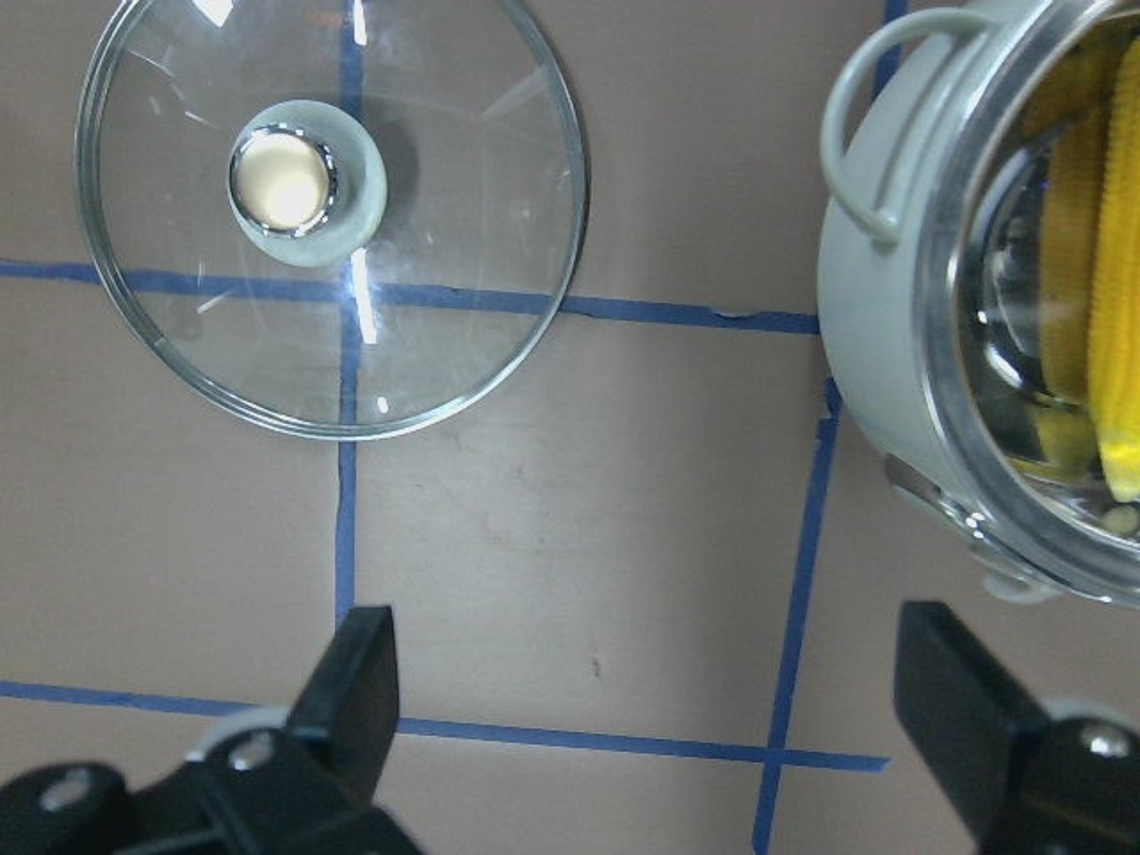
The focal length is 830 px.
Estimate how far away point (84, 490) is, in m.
0.43
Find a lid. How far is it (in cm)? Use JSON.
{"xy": [333, 187], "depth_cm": 33.5}
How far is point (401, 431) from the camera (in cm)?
41.1
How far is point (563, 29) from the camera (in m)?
0.37
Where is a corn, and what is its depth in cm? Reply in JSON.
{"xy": [1114, 325], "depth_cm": 32.4}
